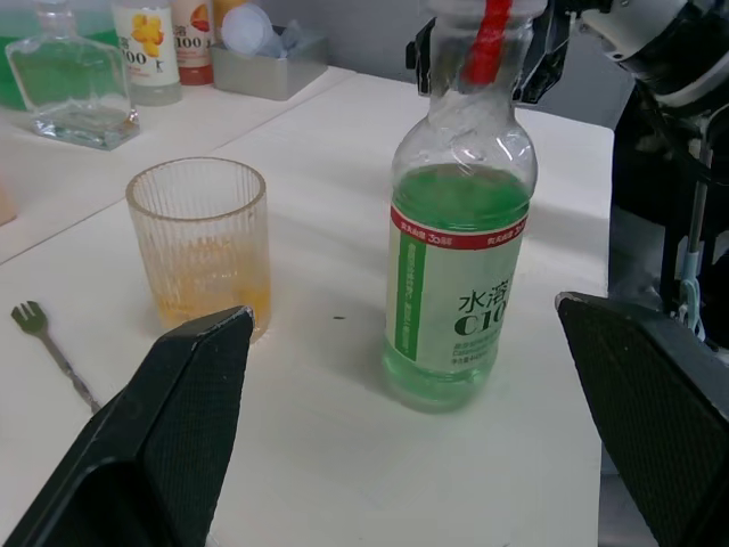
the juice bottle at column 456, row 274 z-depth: 19.3 cm
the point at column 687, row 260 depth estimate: 101.8 cm
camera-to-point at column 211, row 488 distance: 7.4 cm
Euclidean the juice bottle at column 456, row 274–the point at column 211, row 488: 14.1 cm
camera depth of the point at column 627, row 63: 28.5 cm
